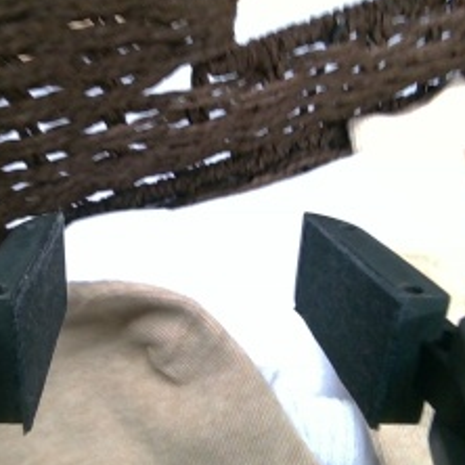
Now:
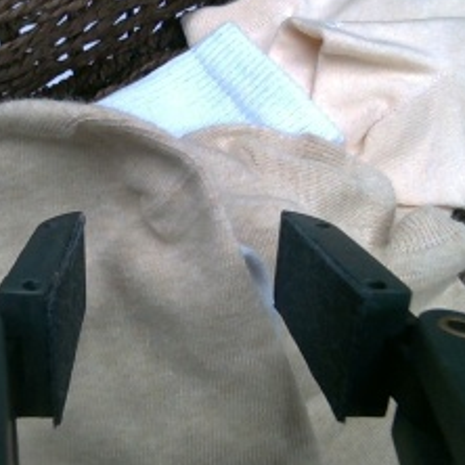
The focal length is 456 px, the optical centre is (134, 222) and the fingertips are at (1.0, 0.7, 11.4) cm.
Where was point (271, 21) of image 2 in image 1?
[445, 141]
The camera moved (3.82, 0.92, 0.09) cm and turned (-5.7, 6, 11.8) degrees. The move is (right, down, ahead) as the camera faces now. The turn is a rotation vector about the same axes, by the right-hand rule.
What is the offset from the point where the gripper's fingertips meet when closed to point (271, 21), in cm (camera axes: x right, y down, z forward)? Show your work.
In image 1: (445, 141)
Lens distortion: small
Without the rotation = (445, 141) rotated by (5.7, -6, -11.8) degrees = (361, 44)
Disparity in x = 361 − 271 = 90 px
Pixels from centre = 361 − 134 = 227 px
Depth = (focal length × move right − pixels from centre × move ahead) / disparity = (456 × 3.82 − 227 × 0.09) / 90 = (1741.92 − 20.43) / 90 = 1721.49 / 90 = 19.1 cm
Right of the camera = (x − centre x) × depth / focal length = (271 − 134) × 19.1 / 456 = 5.7 cm
Down from the camera = (y − centre y) × depth / focal length = (21 − 222) × 19.1 / 456 = -8.4 cm
Offset = (right, down, depth) − fingertips = (5.7, -8.4, 19.1) − (1.0, 0.7, 11.4) = (4.7, -9.1, 7.7) cm
Between the fingers? no
